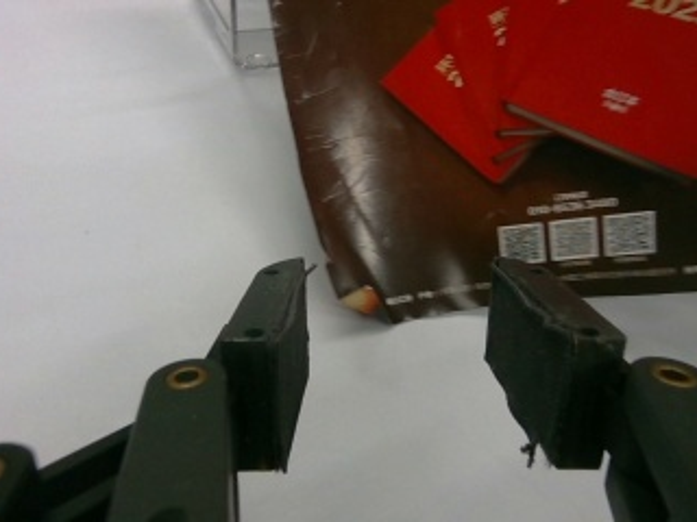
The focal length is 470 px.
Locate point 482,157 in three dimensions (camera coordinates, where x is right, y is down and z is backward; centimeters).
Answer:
(5.3, -4.1, -18.4)

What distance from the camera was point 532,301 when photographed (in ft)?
0.271

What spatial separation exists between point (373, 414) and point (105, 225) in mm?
138

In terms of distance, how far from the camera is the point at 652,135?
0.539 ft

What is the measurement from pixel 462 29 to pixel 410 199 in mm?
67

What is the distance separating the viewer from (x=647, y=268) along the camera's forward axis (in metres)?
0.179

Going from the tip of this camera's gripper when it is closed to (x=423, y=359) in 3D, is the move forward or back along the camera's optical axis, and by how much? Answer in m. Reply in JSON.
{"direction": "forward", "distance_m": 0.067}

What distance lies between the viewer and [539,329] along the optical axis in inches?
3.10

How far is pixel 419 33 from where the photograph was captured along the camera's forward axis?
7.23 inches

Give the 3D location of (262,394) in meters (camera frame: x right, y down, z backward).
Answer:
(-0.013, 0.021, -0.073)

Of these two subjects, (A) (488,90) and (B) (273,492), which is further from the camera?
(A) (488,90)

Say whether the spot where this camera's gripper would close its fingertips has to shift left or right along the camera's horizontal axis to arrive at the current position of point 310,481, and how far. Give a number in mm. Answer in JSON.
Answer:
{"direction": "left", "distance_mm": 24}

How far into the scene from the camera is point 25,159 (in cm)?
22.2

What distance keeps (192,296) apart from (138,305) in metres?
0.020

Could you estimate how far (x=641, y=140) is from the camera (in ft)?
0.543

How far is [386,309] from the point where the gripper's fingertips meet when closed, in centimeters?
7.7

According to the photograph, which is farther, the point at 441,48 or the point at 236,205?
the point at 236,205

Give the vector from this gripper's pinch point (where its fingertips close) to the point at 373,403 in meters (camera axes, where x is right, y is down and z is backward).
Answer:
(-0.004, 0.043, -0.053)

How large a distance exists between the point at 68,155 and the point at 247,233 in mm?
99

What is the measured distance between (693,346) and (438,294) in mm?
118

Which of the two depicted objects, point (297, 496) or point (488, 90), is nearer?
point (297, 496)

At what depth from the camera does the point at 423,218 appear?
7.49 inches

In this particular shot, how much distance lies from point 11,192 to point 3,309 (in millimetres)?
63

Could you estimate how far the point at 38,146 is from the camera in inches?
9.00

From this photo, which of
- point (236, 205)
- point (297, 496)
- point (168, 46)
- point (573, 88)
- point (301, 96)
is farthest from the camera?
point (168, 46)

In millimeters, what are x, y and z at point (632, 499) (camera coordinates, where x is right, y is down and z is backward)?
(39, 33, -64)

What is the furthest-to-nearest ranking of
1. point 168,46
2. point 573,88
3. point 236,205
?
point 168,46 > point 236,205 > point 573,88
